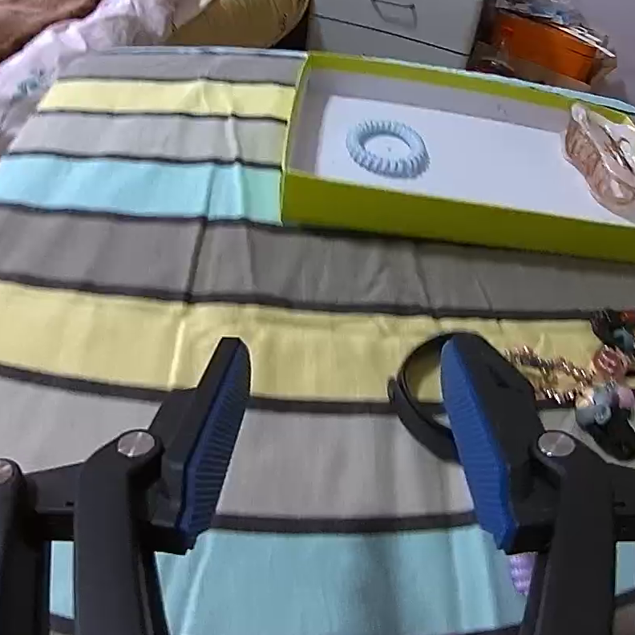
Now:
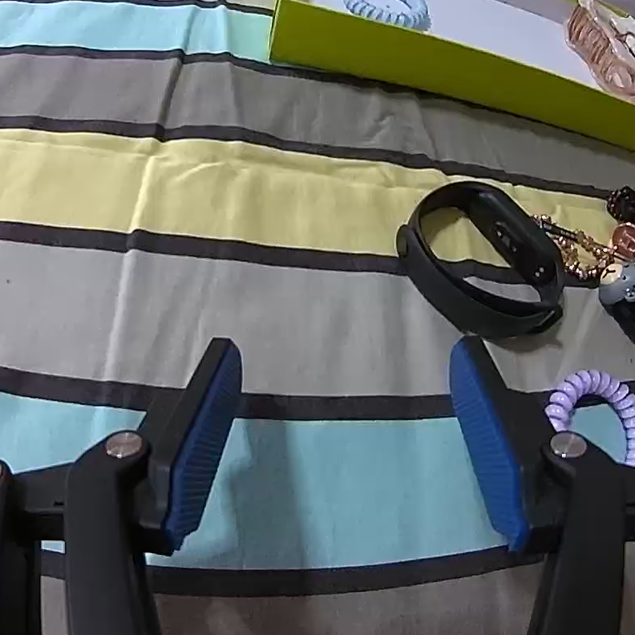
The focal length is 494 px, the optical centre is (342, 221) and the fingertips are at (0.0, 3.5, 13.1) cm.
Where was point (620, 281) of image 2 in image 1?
[591, 406]
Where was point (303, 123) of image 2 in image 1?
[310, 284]
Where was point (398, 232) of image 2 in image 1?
[388, 383]
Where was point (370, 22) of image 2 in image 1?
[366, 185]
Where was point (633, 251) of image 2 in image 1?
[611, 371]
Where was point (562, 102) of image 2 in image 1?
[548, 233]
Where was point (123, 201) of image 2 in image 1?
[161, 360]
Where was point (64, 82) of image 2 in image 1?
[104, 248]
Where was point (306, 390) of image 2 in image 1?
[310, 512]
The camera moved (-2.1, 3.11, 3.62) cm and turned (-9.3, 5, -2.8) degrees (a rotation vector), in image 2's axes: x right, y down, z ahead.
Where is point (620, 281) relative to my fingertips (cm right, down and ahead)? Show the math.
Match in image 1: (591, 406)
Lens distortion: noticeable, but triangulation still works here
Without the rotation = (591, 406) rotated by (9.3, -5, 2.8) degrees = (523, 324)
Shift in x = 523 - 620 = -97 px
Pixels from centre = 523 - 342 = 181 px
Depth = (focal length · move right - pixels from centre · move ahead) / shift = (494 · (-2.1) - 181 · 3.62) / (-97) = (-1037.4 - 655.22) / (-97) = -1692.62 / (-97) = 17.4 cm
Right of the camera ≈ 11.0 cm
Down from the camera ≈ 2.4 cm
From the fingertips = (right, down, depth) - fingertips = (11.0, 2.4, 17.4) - (0.0, 3.5, 13.1) = (11.0, -1.1, 4.3) cm
Is that point where the fingertips would close? no
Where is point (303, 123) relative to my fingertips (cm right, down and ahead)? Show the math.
Match in image 1: (310, 284)
Lens distortion: small
Without the rotation = (310, 284) rotated by (9.3, -5, 2.8) degrees = (266, 201)
Shift in y = 201 - 123 = 78 px
Pixels from centre = 201 - 221 = -20 px
Depth = (focal length · move down - pixels from centre · move ahead) / shift = (494 · 3.11 - (-20) · 3.62) / 78 = (1536.34 - (-72.4)) / 78 = 1608.74 / 78 = 20.6 cm
Right of the camera = (x - centre x) · depth / focal length = (303 - 342) · 20.6 / 494 = -1.6 cm
Down from the camera = (y - centre y) · depth / focal length = (123 - 221) · 20.6 / 494 = -4.1 cm
From the fingertips = (right, down, depth) - fingertips = (-1.6, -4.1, 20.6) - (0.0, 3.5, 13.1) = (-1.6, -7.6, 7.5) cm
Is that point where the fingertips would close? no
